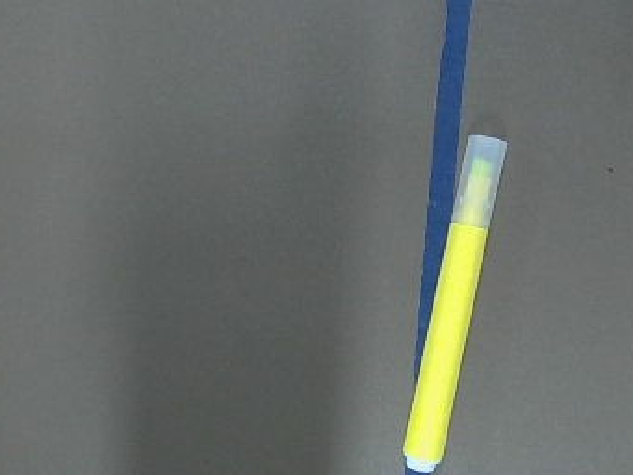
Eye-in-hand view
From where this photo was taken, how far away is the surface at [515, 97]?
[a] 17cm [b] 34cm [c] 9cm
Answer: b
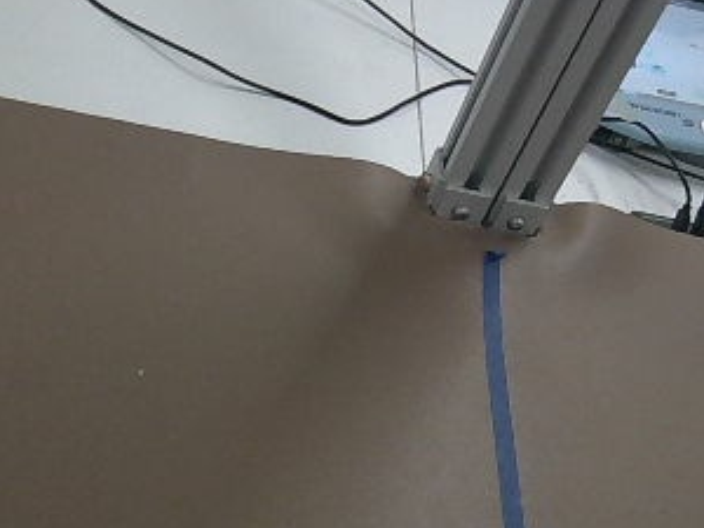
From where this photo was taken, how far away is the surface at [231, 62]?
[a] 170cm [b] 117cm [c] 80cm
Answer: c
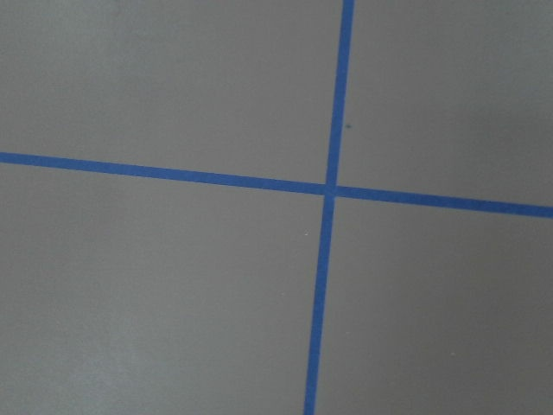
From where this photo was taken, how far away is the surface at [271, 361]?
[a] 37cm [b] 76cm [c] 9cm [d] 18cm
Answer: a
